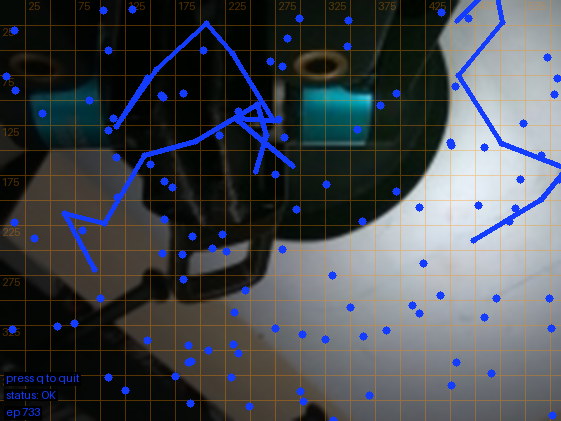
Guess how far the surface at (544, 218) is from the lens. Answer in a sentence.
I'd say 0.371 m.
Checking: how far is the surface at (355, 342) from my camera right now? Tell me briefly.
About 0.430 m.
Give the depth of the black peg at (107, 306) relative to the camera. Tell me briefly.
Looks like 0.163 m.
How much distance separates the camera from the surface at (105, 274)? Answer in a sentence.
It's 0.423 m away.
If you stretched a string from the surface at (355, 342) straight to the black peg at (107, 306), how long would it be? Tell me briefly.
roughly 0.290 m
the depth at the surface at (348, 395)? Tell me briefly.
0.461 m from the camera.
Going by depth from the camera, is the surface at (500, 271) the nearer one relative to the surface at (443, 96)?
No.
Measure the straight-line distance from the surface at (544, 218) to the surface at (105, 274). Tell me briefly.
Roughly 0.274 m in a straight line.
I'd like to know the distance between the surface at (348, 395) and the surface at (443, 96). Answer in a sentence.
They're about 0.243 m apart.
